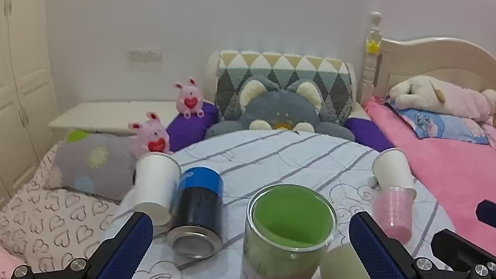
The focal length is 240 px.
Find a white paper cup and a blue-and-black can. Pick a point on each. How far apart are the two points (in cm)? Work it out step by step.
White paper cup: at (390, 167), depth ~ 34.7 cm
Blue-and-black can: at (195, 235), depth ~ 23.8 cm
Gap across the image ~ 30.0 cm
Depth gap = 34.7 - 23.8 = 10.9 cm
Total distance = sqrt(gap across the image**2 + depth gap**2) = sqrt(30.0**2 + 10.9**2) = 31.9 cm
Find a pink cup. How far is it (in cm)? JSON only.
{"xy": [393, 204], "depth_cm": 26.9}
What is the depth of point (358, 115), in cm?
106.1
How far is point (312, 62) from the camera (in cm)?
112.3
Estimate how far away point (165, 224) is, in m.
0.297
